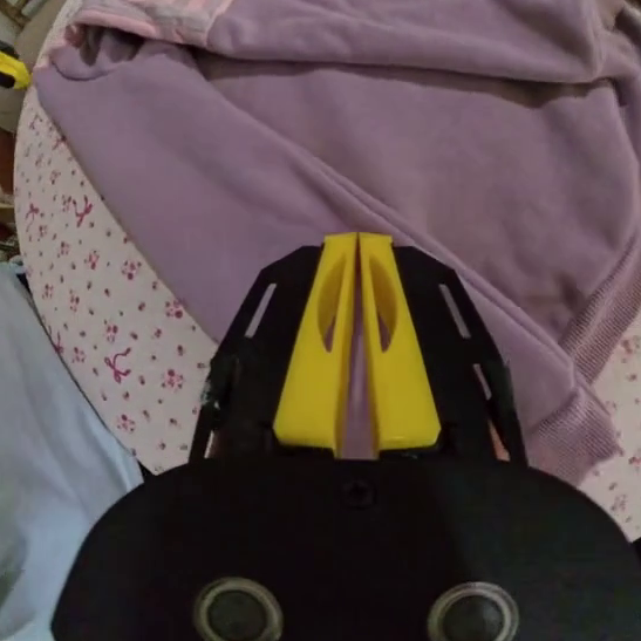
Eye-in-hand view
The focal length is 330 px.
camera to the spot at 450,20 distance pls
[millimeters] 148 mm.
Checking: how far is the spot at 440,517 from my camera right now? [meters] 0.049 m.
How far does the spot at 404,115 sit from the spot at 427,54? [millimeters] 47 mm.
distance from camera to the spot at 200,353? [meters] 0.228 m.
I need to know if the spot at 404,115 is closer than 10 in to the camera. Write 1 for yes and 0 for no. 1
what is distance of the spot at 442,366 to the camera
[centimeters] 7.5 cm.
